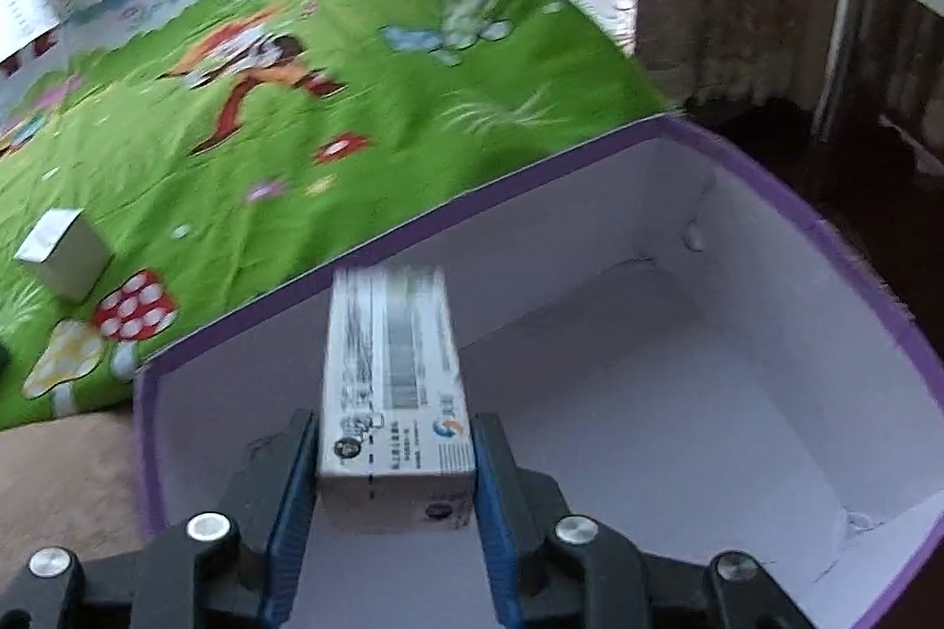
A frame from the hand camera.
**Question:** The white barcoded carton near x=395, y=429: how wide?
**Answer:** 3.1 cm

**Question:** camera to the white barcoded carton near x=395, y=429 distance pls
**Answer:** 10.9 cm

